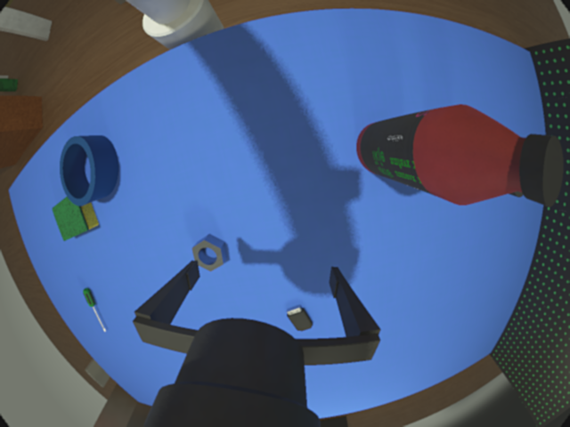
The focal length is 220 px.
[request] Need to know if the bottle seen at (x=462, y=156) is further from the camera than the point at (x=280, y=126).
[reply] No
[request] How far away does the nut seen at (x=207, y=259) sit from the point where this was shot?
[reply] About 26.4 centimeters
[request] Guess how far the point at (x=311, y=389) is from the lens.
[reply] About 37.6 centimeters
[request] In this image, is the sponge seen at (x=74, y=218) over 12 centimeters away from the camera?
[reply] Yes
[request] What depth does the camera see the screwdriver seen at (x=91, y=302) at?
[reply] About 30.1 centimeters
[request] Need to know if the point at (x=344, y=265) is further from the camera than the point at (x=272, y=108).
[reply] Yes
